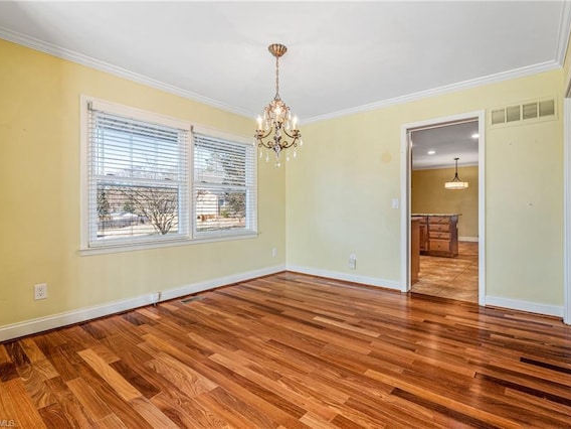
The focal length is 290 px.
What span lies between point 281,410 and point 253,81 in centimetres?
302

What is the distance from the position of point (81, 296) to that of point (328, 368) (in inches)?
93.8

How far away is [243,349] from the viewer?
2235mm

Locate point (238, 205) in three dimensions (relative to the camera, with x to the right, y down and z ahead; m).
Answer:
(-0.68, -0.13, 4.31)

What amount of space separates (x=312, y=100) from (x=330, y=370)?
10.3 ft

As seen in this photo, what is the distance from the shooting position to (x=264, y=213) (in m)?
4.61

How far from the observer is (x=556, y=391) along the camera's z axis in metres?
1.63

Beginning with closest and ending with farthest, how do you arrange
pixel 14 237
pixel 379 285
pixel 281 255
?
pixel 14 237 < pixel 379 285 < pixel 281 255

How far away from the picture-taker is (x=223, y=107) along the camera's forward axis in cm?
397

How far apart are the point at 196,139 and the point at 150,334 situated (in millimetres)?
2309

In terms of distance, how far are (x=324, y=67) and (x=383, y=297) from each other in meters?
2.64

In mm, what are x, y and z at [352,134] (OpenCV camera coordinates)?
(962, -1145, 4154)

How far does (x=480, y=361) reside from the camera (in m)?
1.99

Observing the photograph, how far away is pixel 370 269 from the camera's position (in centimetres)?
401

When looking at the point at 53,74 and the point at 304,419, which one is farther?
the point at 53,74

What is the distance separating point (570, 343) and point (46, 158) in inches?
179

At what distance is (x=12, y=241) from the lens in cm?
243

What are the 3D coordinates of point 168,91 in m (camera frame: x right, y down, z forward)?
(-1.35, -1.42, 3.42)

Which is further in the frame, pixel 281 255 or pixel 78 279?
pixel 281 255

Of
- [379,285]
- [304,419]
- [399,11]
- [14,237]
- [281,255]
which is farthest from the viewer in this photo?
[281,255]

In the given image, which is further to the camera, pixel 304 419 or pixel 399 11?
pixel 399 11

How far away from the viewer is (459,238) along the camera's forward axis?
370 inches

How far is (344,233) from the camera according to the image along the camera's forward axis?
4277 mm
